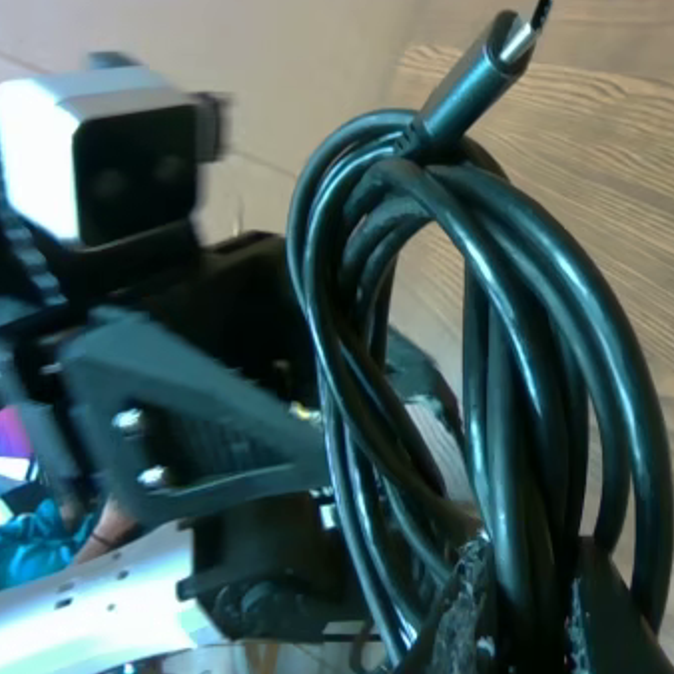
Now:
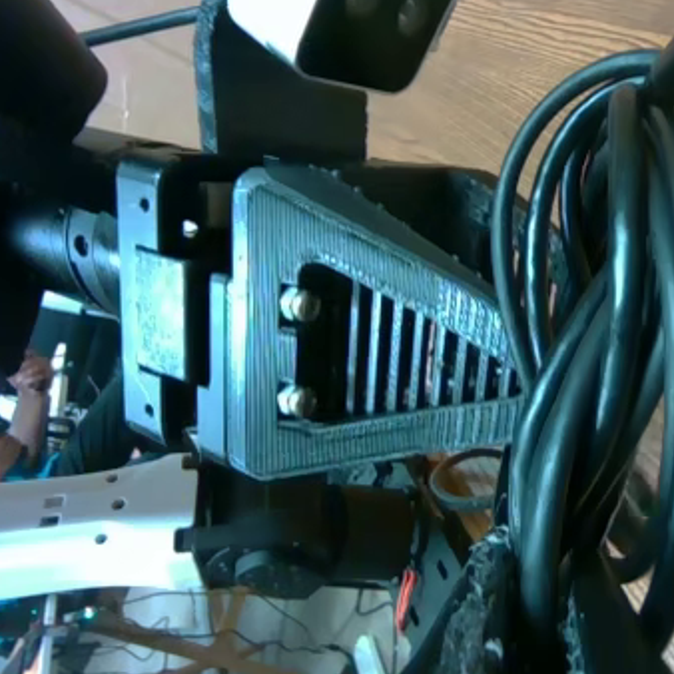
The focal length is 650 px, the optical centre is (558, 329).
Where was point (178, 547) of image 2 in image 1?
[181, 596]
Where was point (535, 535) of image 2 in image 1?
moved
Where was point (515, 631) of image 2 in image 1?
on the gripper
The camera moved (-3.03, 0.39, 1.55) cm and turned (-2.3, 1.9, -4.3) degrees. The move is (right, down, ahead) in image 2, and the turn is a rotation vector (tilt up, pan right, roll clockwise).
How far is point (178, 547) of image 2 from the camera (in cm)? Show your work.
In image 1: (181, 596)
Lens distortion: small
Corrected for the turn = (181, 596) rotated by (2.3, -1.9, 4.3) degrees = (139, 541)
Shift in x = 139 − 178 = -39 px
Pixels from centre = 139 − 558 = -419 px
Depth = (focal length × move right − pixels from centre × move ahead) ÷ shift = (650 × (-3.03) − (-419) × 1.55) ÷ (-39) = (-1969.5 − (-649.45)) ÷ (-39) = -1320.05 ÷ (-39) = 33.8 cm
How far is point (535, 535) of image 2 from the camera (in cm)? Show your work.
In image 1: it moved, so can't triangulate
Depth by eye ≈ 8.0 cm
